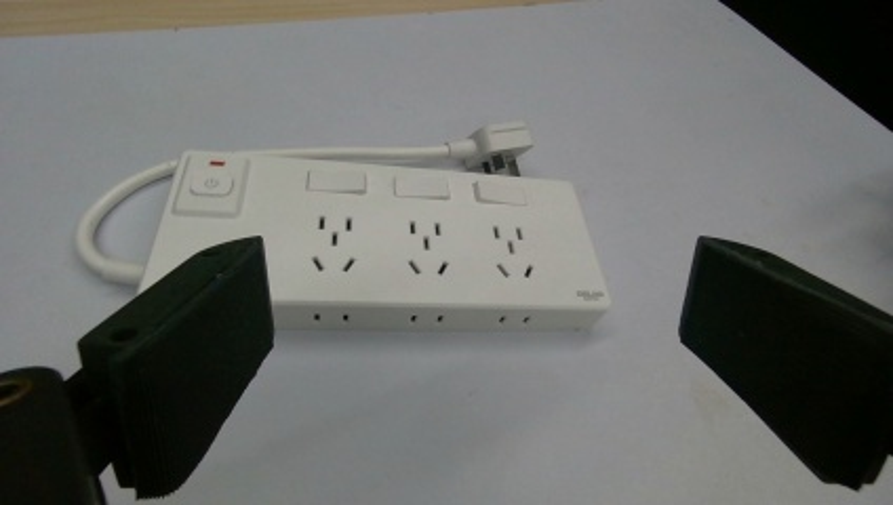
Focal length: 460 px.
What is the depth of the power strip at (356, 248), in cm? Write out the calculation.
Physical size ≈ 21.0 cm
Edge pixels: (159, 232), (600, 268)
Size in pixels = sqrt((600 - 159)^2 + (268 - 232)^2) = 442 px
Distance = focal length * physical size / size in pixels = 460 * 21.0 / 442 = 21.9 cm
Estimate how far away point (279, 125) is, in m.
0.282
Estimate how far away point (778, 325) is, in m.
0.077
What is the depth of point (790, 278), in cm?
7.6
